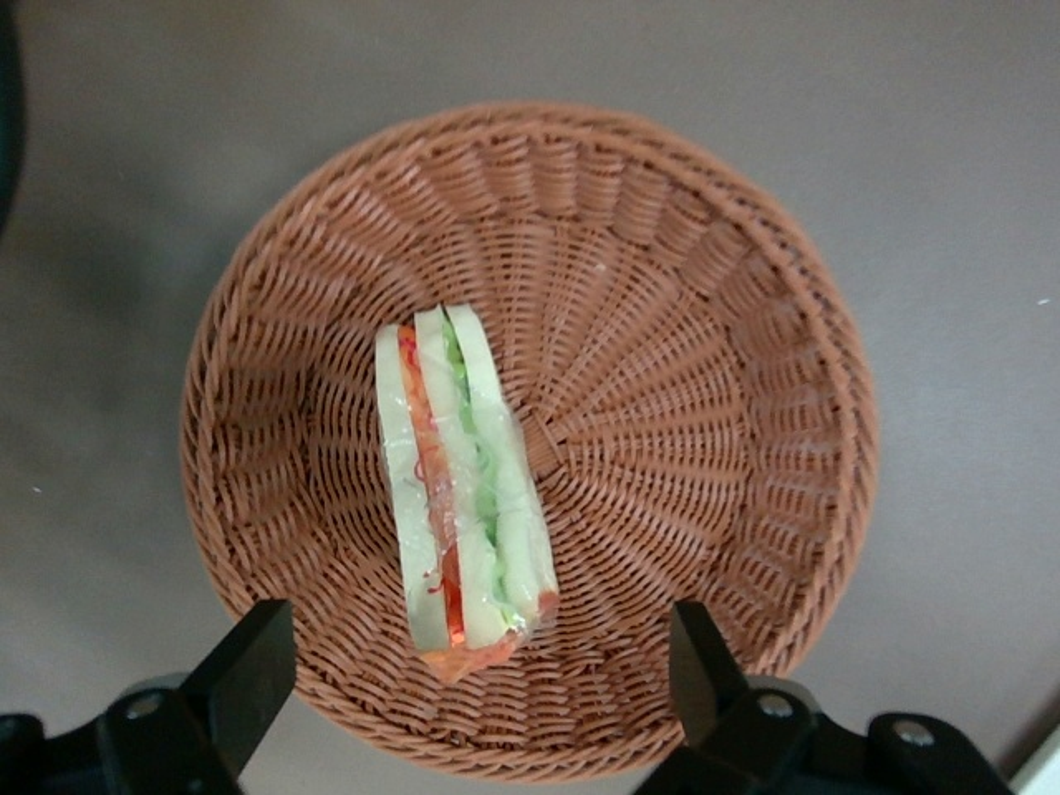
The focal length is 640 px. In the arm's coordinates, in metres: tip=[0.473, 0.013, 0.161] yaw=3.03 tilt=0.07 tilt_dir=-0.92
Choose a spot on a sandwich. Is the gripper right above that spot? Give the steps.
Sandwich: at (462, 496)
Going straight down, the gripper lands at: (506, 541)
Error right in the image ≈ -0.016 m
Error up in the image ≈ 0.012 m
Image right, in the arm's axes = (cos(yaw), sin(yaw)) = (cos(3.03), sin(3.03)) = (-0.994, 0.111)
Image up, in the arm's axes = (-sin(yaw), cos(yaw)) = (-0.111, -0.994)
Move = error right × image right + error up × image up = -0.016 × (-0.994, 0.111) + 0.012 × (-0.111, -0.994) = (0.015, -0.014) m
Goal = tip + move = (0.473, 0.013) + (0.015, -0.014) = (0.488, -0.001) m
Distance to move = √(0.015² + (-0.014)²) = 0.021 m
Lined up (within 0.02 m)? 0.021 ≥ 0.02, so no
